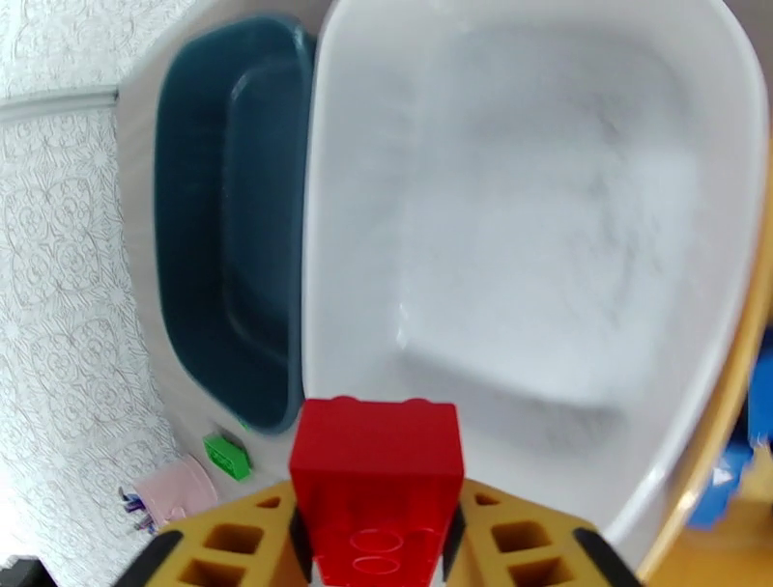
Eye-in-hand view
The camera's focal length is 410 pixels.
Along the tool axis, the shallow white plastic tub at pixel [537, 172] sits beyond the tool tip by 4 in.
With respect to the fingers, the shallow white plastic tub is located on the right.
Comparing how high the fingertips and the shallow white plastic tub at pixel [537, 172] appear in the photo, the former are lower.
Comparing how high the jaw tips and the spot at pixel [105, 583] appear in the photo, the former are higher.
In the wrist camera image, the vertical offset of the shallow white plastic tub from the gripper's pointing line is 2 in up.
